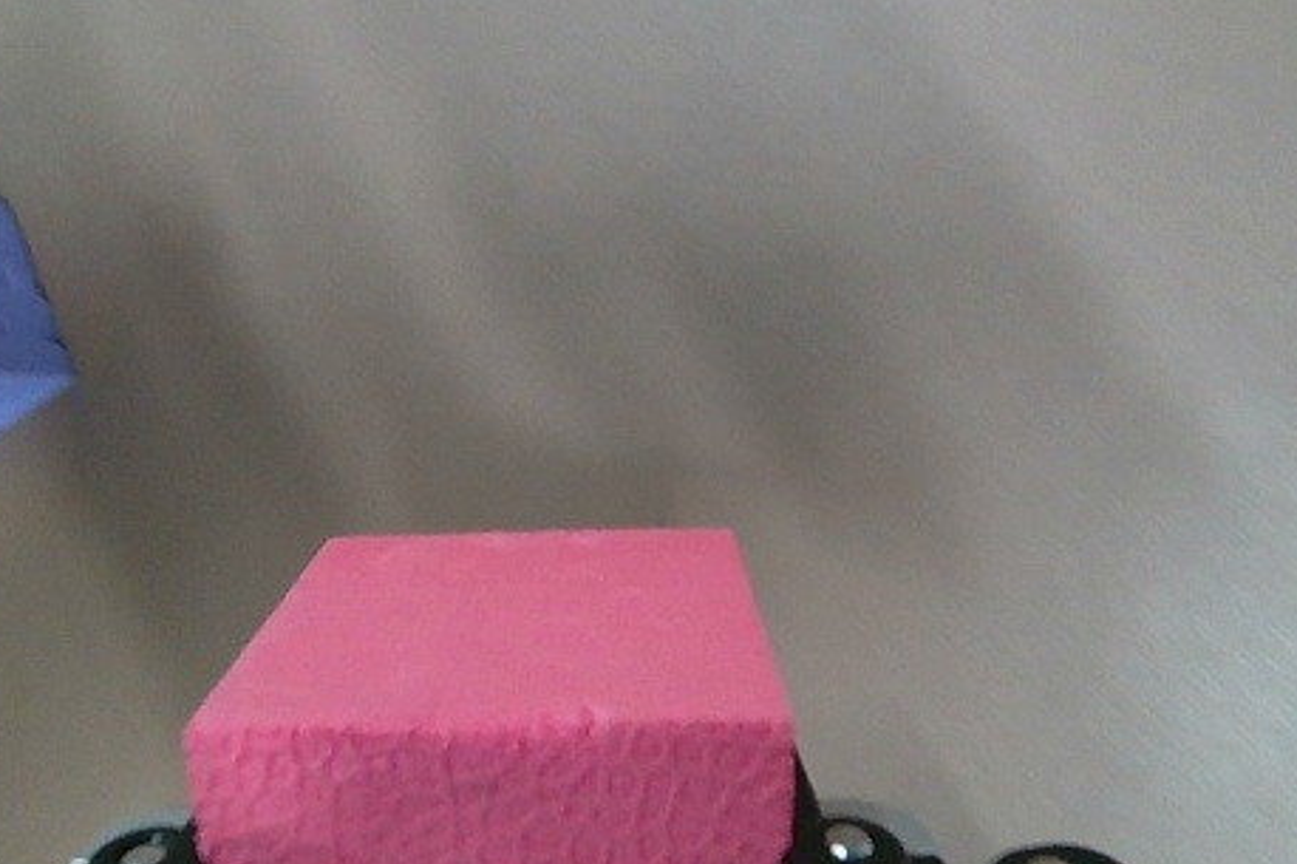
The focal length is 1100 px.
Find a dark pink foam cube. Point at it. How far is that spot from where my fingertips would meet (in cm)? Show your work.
Where the fingertips would meet: at (526, 735), depth ≈ 16.4 cm
Dark pink foam cube: at (494, 757), depth ≈ 10.7 cm
Forward = object depth - fingertip depth = 10.7 - 16.4 = -5.7 cm
Right of the fingertips ≈ 0.1 cm
Down from the fingertips ≈ -1.9 cm
Straight-line distance = √(forward² + right² + down²) = √((-5.7)² + 0.1² + (-1.9)²) = 6.0 cm
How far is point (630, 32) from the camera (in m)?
0.264
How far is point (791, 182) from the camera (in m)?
0.249
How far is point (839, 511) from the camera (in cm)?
24.1
